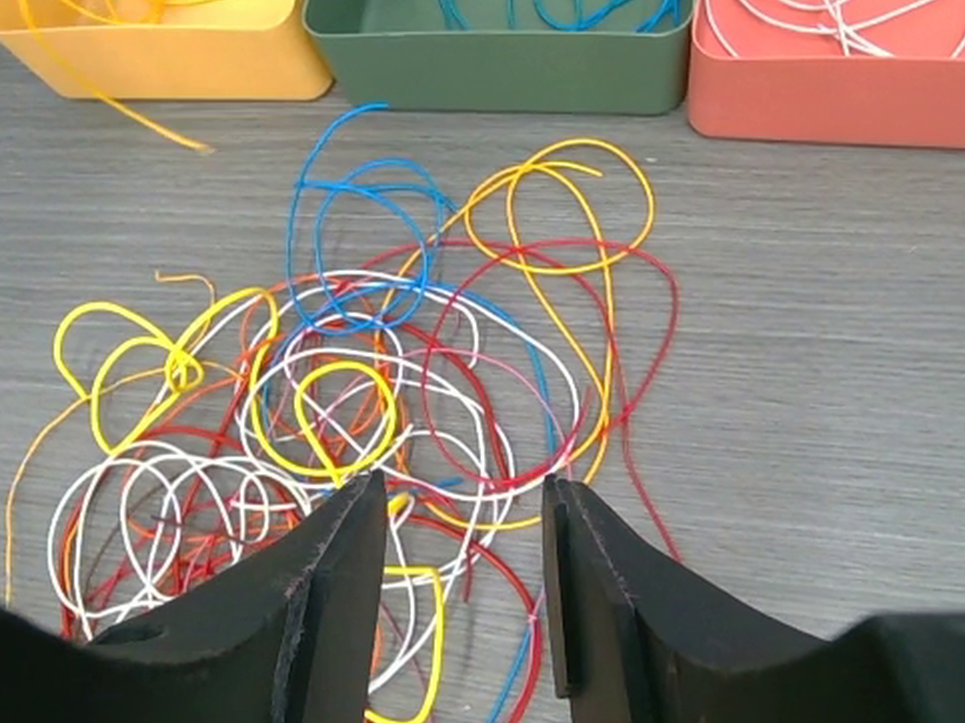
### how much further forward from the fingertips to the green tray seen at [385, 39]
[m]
I'd say 0.277 meters.

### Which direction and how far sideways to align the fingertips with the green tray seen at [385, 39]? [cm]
Close to 4.2 centimeters left.

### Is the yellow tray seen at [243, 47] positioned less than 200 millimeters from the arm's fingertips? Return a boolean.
False

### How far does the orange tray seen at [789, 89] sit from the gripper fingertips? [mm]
Distance is 274 millimeters.

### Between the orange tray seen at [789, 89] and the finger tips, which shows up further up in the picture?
The orange tray seen at [789, 89] is further up in the picture.

